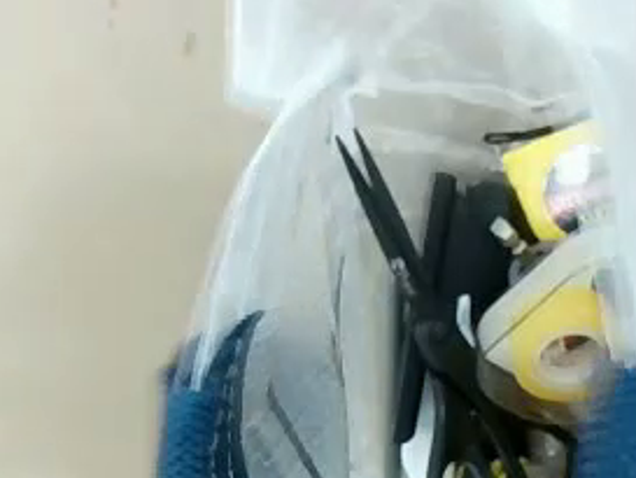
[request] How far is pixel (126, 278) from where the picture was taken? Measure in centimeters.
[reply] 47.0
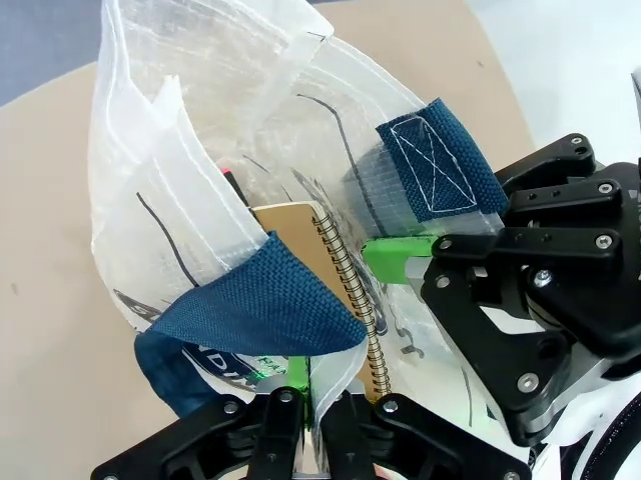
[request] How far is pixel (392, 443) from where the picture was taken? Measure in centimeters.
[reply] 9.0
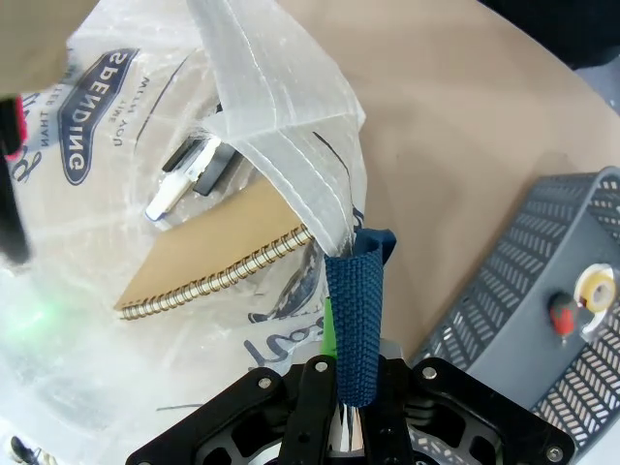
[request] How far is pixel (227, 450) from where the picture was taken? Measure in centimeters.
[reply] 8.1
